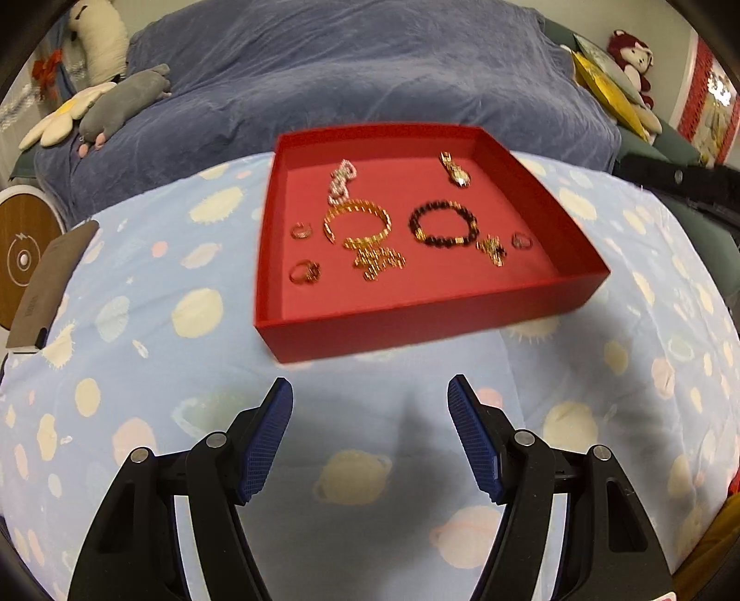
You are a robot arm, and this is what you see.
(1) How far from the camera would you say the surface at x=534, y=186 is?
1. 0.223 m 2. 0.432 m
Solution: 1
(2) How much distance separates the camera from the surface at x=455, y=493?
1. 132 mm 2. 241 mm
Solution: 1
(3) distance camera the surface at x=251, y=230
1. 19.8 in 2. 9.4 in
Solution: 2
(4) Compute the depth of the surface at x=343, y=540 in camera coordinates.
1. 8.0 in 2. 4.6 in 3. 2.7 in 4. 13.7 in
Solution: 2
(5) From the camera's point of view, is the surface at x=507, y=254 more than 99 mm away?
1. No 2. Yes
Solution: 2
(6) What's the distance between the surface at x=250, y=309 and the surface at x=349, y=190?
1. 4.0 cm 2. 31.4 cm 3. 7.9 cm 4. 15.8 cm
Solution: 4
